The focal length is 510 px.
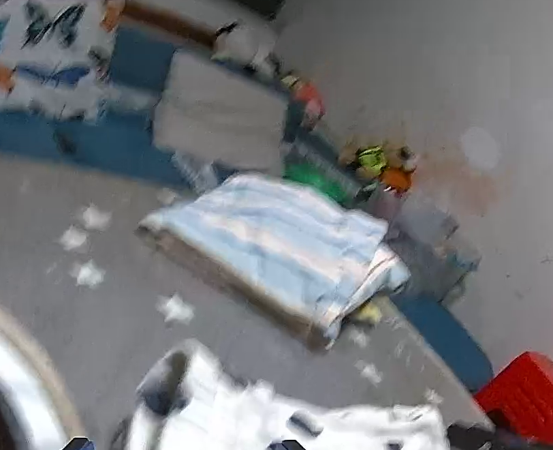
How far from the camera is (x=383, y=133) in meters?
2.31

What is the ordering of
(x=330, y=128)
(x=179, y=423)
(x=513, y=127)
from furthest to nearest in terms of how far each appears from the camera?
1. (x=330, y=128)
2. (x=513, y=127)
3. (x=179, y=423)

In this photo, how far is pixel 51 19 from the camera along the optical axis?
1.54 metres

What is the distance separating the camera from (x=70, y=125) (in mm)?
1591

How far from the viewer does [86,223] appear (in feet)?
1.32

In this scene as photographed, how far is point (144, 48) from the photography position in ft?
6.14

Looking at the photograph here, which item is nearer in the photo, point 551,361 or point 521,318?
point 551,361

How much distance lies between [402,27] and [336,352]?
2.23 metres

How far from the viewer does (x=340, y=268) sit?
45.7cm

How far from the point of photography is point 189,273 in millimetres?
418

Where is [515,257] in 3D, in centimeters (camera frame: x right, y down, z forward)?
(89.3, 8.0, 173.7)

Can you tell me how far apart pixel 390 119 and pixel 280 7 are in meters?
1.24

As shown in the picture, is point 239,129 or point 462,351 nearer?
point 462,351

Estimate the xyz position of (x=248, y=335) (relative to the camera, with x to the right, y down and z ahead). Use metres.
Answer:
(-0.021, 0.084, 0.381)

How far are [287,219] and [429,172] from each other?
1.74m

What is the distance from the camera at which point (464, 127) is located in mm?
1990

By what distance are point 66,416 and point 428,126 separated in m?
2.12

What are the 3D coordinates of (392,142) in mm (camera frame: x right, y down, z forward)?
(531, -383, 2256)

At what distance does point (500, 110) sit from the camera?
187.2cm

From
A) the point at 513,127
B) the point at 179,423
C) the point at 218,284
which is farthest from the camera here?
the point at 513,127

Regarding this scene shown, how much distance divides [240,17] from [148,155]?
4.823 feet

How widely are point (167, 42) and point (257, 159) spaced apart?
23.91 inches

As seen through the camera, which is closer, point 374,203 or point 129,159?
point 129,159
